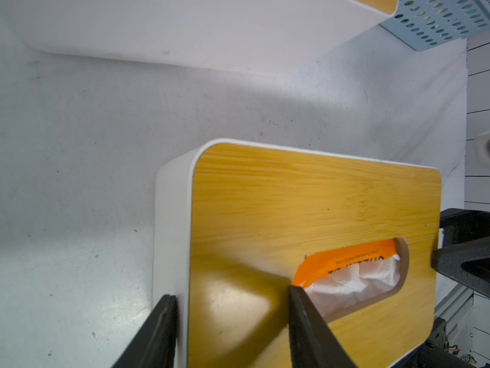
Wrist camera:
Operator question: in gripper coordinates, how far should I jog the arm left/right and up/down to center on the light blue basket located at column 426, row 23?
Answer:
26.3 cm to the right; 14.1 cm up
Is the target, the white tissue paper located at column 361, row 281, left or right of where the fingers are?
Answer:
right
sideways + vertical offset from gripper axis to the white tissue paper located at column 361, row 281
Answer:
8.8 cm to the right; 2.0 cm down
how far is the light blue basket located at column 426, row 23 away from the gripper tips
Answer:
approx. 39.5 cm
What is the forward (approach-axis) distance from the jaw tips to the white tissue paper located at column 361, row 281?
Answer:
approx. 2.7 cm
